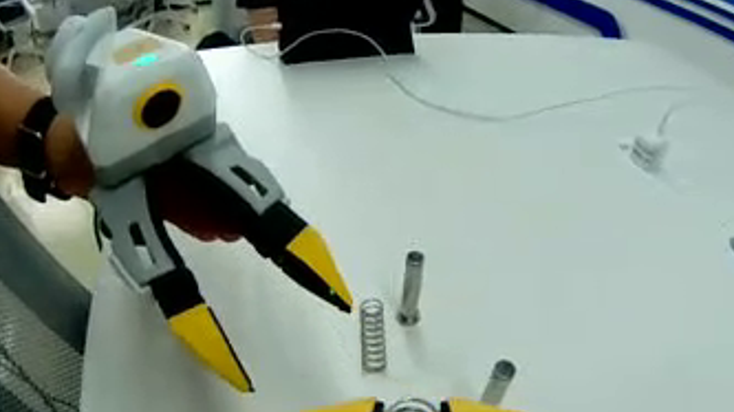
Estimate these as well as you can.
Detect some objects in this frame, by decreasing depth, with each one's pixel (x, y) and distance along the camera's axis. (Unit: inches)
- metal bolt: [408, 311]; 12.0 in
- black wristwatch: [31, 157]; 8.9 in

